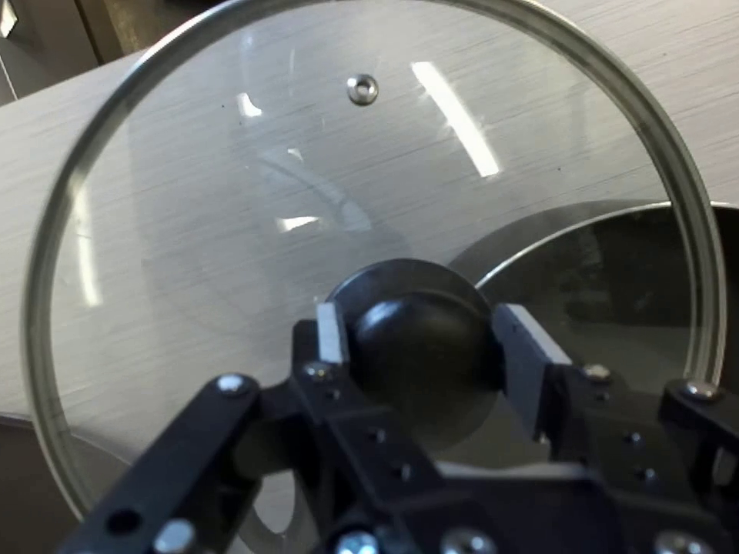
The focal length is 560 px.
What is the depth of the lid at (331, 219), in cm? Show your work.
Actual size: about 23.9 cm
Edge pixels: (27, 284), (682, 146)
Apparent size = sqrt((682 - 27)^2 + (284 - 146)^2) = 669 px
Depth = focal length * actual size / apparent size = 560 * 23.9 / 669 = 20.0 cm
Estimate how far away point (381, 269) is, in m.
0.175
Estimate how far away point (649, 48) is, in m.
0.326
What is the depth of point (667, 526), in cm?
7.5
